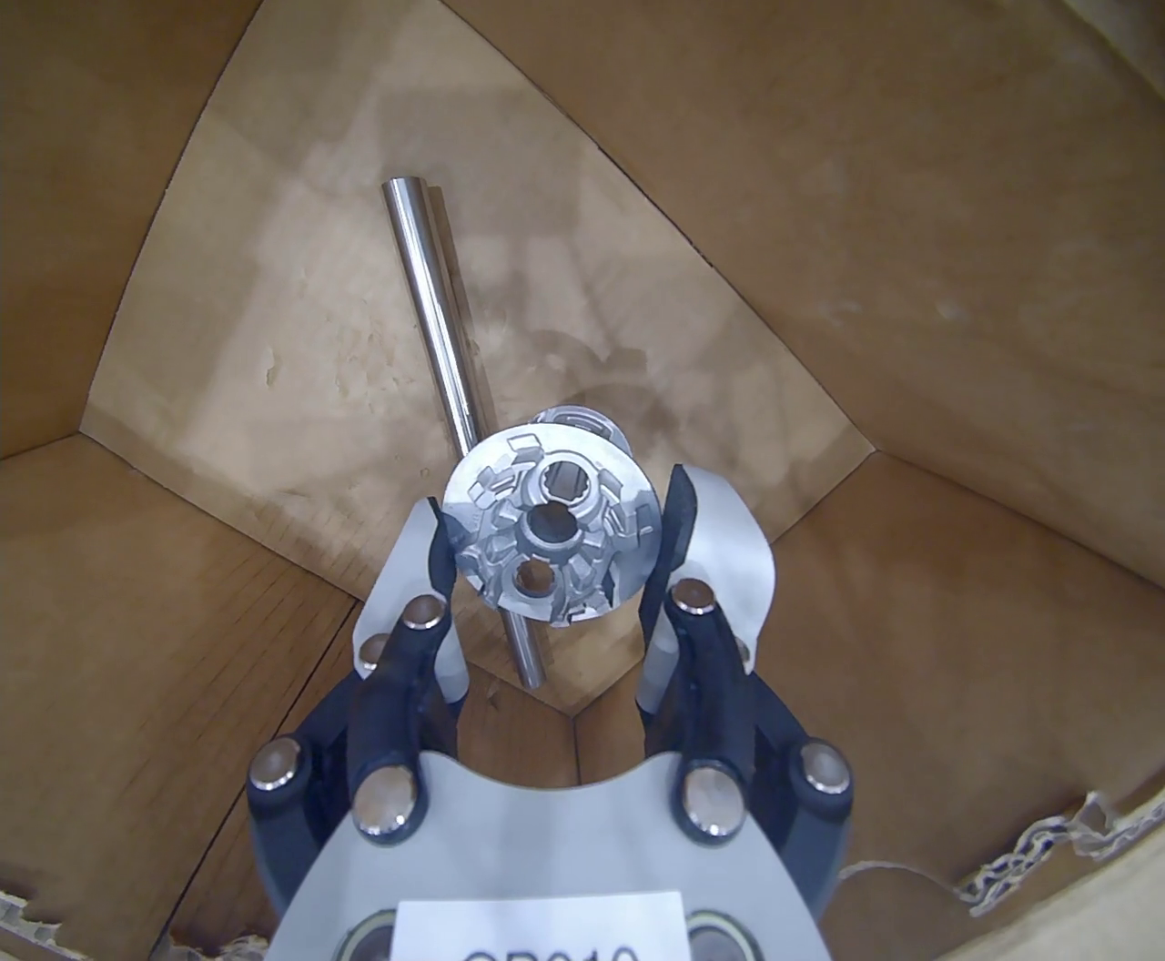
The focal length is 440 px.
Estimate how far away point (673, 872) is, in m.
0.052
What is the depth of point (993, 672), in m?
0.114
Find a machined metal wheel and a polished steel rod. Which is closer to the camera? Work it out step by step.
Machined metal wheel: at (546, 532), depth ≈ 10.3 cm
Polished steel rod: at (435, 290), depth ≈ 15.1 cm
Comparison: 10.3 < 15.1
Answer: machined metal wheel
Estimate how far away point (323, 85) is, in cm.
13.2
